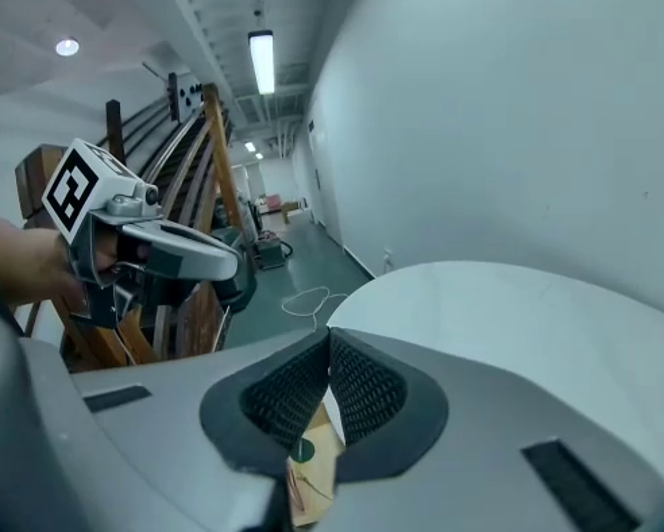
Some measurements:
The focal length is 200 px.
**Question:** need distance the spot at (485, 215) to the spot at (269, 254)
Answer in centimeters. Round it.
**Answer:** 234

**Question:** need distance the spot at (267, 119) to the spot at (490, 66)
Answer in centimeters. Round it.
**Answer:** 377

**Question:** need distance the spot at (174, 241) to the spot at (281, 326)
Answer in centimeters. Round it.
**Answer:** 156

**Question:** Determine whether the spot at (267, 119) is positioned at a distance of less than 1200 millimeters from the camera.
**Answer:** no

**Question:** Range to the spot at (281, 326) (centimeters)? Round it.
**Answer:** 160

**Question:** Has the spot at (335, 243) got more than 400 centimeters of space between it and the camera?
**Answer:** no

